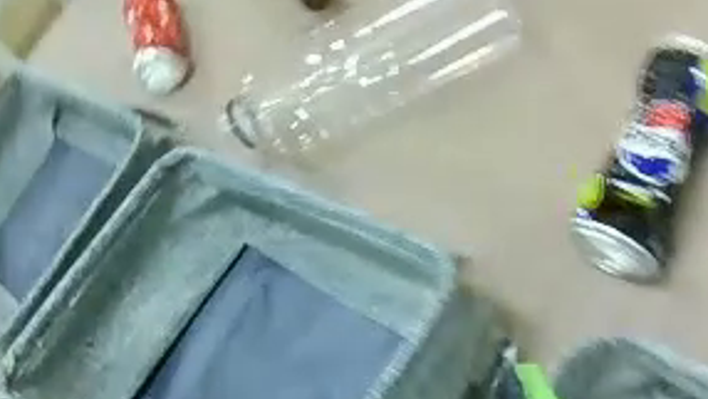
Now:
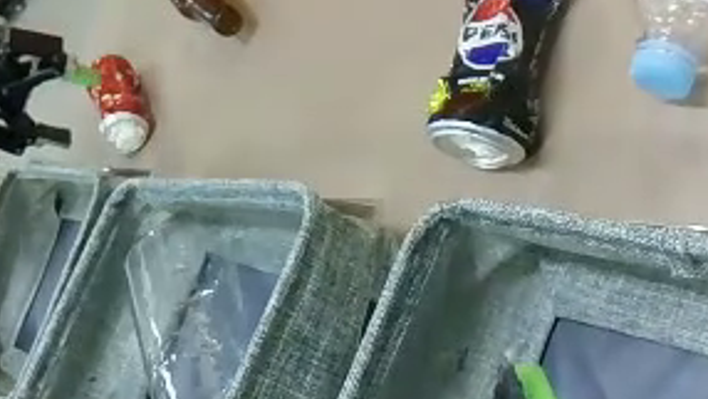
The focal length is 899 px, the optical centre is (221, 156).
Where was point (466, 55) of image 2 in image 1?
[626, 157]
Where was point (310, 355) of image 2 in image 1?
out of view
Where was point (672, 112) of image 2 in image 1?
out of view
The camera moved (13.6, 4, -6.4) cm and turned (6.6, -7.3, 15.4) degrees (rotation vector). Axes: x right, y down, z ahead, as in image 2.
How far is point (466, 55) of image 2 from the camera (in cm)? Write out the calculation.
Match in image 1: (626, 157)
Lens distortion: too large to triangulate
Estimated depth ≈ 48.1 cm
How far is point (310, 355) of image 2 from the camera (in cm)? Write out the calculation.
Match in image 1: out of view, so can't triangulate
Estimated depth ≈ 45.2 cm
